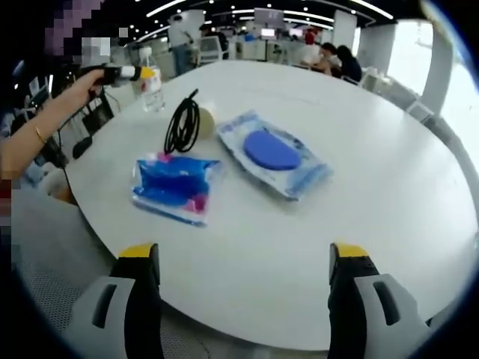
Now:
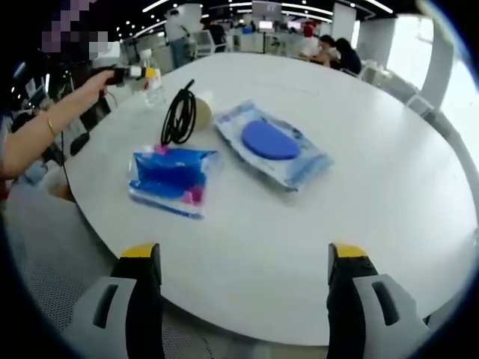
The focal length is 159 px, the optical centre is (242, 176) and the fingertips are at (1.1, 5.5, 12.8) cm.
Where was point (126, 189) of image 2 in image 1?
[130, 195]
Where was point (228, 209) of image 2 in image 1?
[230, 218]
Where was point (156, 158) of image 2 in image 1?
[161, 167]
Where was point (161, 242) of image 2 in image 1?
[160, 243]
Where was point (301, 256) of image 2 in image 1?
[301, 262]
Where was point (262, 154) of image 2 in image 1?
[263, 164]
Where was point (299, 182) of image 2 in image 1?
[300, 192]
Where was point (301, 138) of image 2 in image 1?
[302, 148]
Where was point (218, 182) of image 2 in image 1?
[221, 191]
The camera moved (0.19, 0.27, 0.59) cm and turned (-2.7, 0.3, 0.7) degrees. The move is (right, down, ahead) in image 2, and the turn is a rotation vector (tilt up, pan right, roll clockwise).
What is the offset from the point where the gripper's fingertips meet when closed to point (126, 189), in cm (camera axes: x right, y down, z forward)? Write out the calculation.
Same point in image 1: (130, 195)
Lens distortion: too large to triangulate
Depth by eye ≈ 21.2 cm
Right of the camera ≈ -19.2 cm
Down from the camera ≈ 2.2 cm
Offset = (right, down, depth) - fingertips = (-19.2, 2.2, 21.2) - (1.1, 5.5, 12.8) = (-20.3, -3.3, 8.4) cm
Would closing now pinch that exact spot? no
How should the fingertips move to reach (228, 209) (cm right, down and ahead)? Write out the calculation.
Same point in image 1: (230, 218)
Lens distortion: small
Without the rotation = (230, 218) rotated by (2.7, -0.3, -0.7) degrees = (230, 210)
Disparity in x = 230 - 228 = 2 px, too small to triangulate
Depth by eye ≈ 19.3 cm
Right of the camera = (x - centre x) × depth / focal length = (228 - 242) × 19.3 / 159 = -1.7 cm
Down from the camera = (y - centre y) × depth / focal length = (209 - 176) × 19.3 / 159 = 4.0 cm
Offset = (right, down, depth) - fingertips = (-1.7, 4.0, 19.3) - (1.1, 5.5, 12.8) = (-2.8, -1.5, 6.5) cm
Would closing now pinch that exact spot? no
